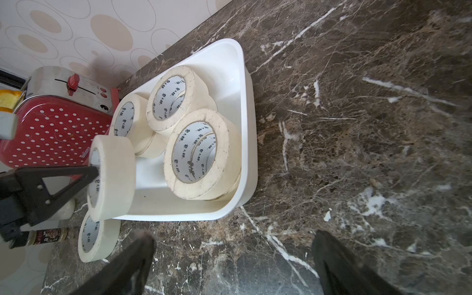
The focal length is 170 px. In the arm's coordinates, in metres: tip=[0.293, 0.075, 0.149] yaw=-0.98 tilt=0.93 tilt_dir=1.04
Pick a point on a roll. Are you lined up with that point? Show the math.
Roll: at (202, 155)
Where the gripper would land if it went straight down: (291, 224)
Error right in the picture ≈ -0.132 m
Error up in the picture ≈ 0.097 m
Picture right, in the arm's axes = (cos(yaw), sin(yaw)) = (cos(-0.98), sin(-0.98)) = (0.557, -0.830)
Picture up, in the arm's axes = (-sin(yaw), cos(yaw)) = (0.830, 0.557)
Move = error right · picture right + error up · picture up = -0.132 · (0.557, -0.830) + 0.097 · (0.830, 0.557) = (0.007, 0.164) m
Goal = tip + move = (0.293, 0.075) + (0.007, 0.164) = (0.300, 0.239) m
Length of the move = √(0.007² + 0.164²) = 0.164 m
Lined up (within 0.02 m)? 0.164 ≥ 0.02, so no
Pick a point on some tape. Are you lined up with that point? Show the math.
Tape: at (110, 192)
Where the gripper would land if it went straight down: (291, 224)
Error right in the picture ≈ -0.197 m
Error up in the picture ≈ 0.033 m
Picture right, in the arm's axes = (cos(yaw), sin(yaw)) = (cos(-0.98), sin(-0.98)) = (0.557, -0.830)
Picture up, in the arm's axes = (-sin(yaw), cos(yaw)) = (0.830, 0.557)
Move = error right · picture right + error up · picture up = -0.197 · (0.557, -0.830) + 0.033 · (0.830, 0.557) = (-0.082, 0.182) m
Goal = tip + move = (0.293, 0.075) + (-0.082, 0.182) = (0.211, 0.257) m
Length of the move = √((-0.082)² + 0.182²) = 0.200 m
Lined up (within 0.02 m)? 0.200 ≥ 0.02, so no
